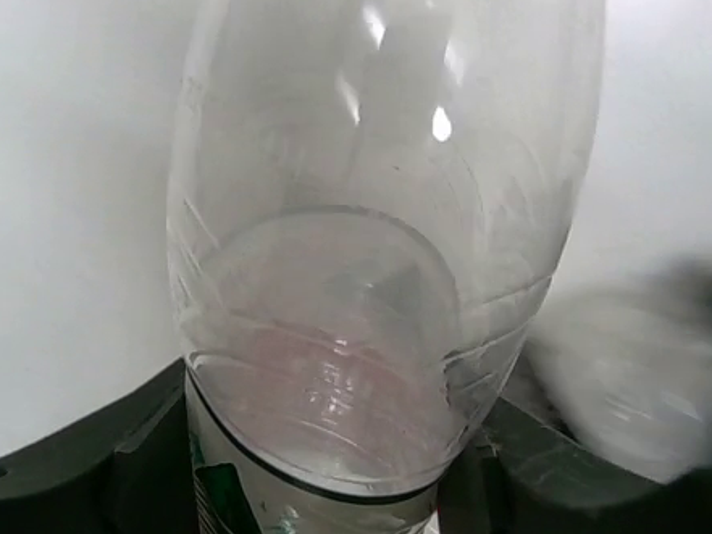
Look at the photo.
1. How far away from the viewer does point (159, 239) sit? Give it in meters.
0.244
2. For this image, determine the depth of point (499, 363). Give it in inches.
10.2
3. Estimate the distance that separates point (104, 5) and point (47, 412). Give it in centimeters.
18.4
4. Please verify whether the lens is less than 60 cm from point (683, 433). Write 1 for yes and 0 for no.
1
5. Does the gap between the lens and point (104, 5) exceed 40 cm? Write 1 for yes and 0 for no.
0
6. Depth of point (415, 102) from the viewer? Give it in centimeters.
21.5
